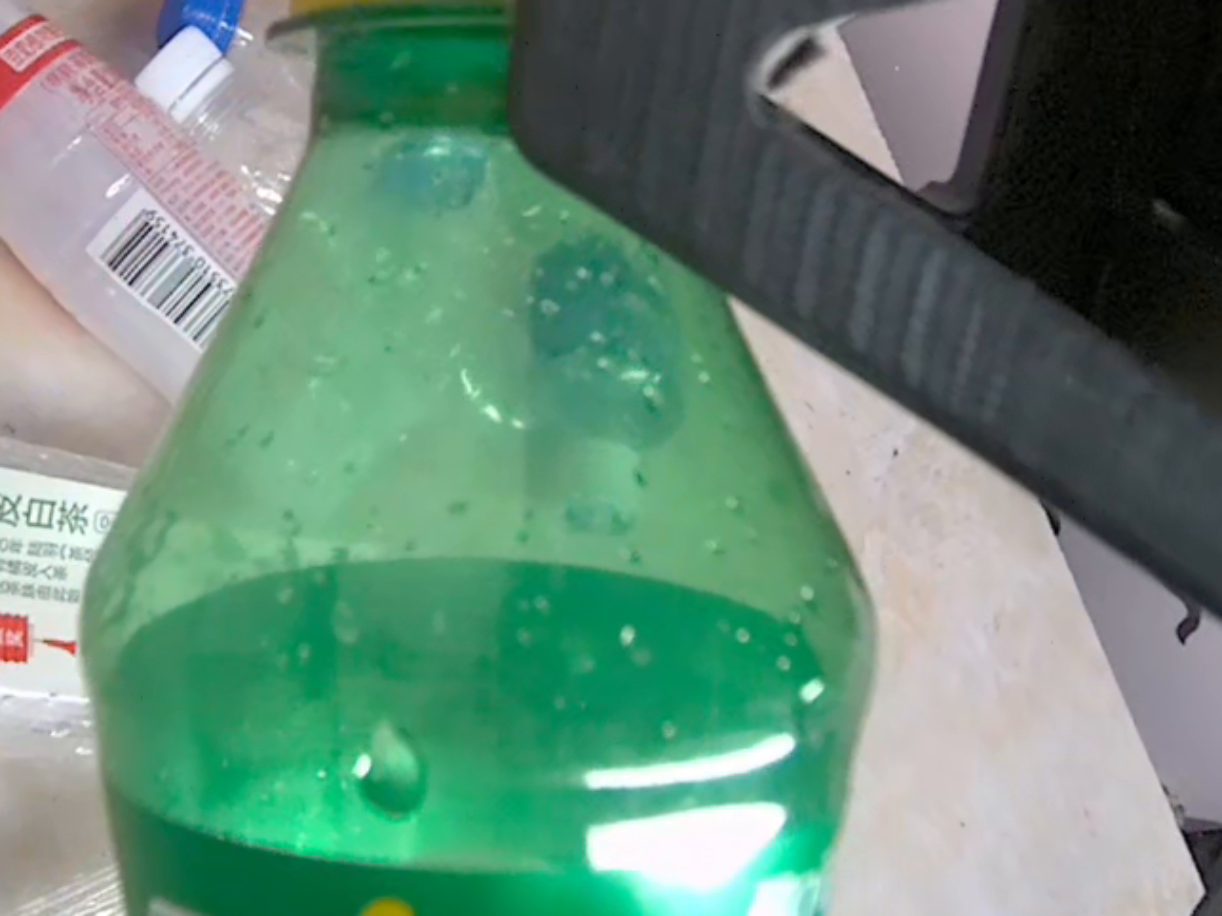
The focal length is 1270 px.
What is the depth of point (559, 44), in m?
0.076
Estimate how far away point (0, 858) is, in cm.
30.4
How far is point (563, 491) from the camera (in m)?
0.072
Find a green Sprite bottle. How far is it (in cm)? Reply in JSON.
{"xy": [474, 595], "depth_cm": 6.9}
